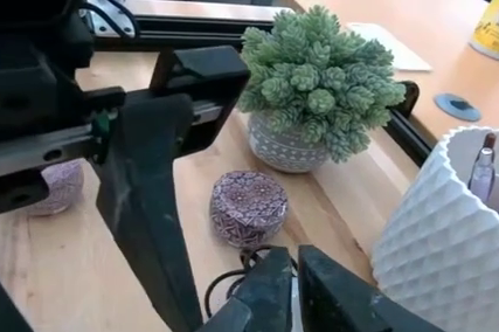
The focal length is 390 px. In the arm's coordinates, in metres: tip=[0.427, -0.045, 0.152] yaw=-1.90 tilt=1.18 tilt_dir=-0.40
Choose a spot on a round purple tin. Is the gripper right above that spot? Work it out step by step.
Round purple tin: at (248, 206)
Going straight down, the gripper lands: below the picture
Gap right in the picture ≈ -0.002 m
Gap up in the picture ≈ 0.139 m
Picture right, in the arm's axes = (cos(yaw), sin(yaw)) = (cos(-1.90), sin(-1.90)) = (-0.323, -0.946)
Picture up, in the arm's axes = (-sin(yaw), cos(yaw)) = (0.946, -0.323)
Move = gap right × picture right + gap up × picture up = -0.002 × (-0.323, -0.946) + 0.139 × (0.946, -0.323) = (0.132, -0.043) m
New position = tip + move = (0.427, -0.045) + (0.132, -0.043) = (0.559, -0.088) m
Distance to move = √(0.132² + (-0.043)²) = 0.139 m
Lined up (within 0.02 m)? 0.139 ≥ 0.02, so no
